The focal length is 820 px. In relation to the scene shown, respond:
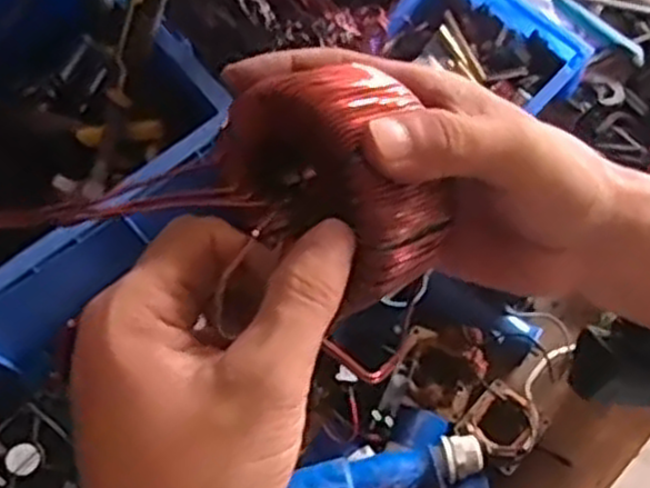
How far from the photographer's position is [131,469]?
0.732 feet

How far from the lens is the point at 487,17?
3.236 ft

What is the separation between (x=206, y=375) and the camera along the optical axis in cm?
23.3

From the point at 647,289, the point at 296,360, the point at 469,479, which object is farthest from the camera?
the point at 469,479

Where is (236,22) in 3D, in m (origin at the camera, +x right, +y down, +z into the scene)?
(-0.081, -0.217, 0.864)

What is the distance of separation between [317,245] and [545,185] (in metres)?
0.083

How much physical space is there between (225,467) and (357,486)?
1.831ft

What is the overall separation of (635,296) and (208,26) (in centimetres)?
65.1

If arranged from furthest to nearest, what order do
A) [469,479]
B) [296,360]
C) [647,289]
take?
[469,479], [647,289], [296,360]

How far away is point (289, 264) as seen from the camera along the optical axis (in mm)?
248

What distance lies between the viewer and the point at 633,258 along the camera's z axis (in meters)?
0.309

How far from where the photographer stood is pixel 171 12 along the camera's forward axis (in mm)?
894

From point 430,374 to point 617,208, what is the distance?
22.37 inches

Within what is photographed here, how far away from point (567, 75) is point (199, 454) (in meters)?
0.826

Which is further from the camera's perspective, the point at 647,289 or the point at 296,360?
the point at 647,289

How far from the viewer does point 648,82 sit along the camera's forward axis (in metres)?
0.978

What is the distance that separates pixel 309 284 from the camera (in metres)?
0.244

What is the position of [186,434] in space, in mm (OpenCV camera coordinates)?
(-35, 50, 223)

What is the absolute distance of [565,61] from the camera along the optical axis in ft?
3.089

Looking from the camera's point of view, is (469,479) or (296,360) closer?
(296,360)

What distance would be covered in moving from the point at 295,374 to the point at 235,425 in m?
0.022

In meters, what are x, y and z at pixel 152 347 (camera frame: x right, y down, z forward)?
(-0.046, 0.029, 0.241)
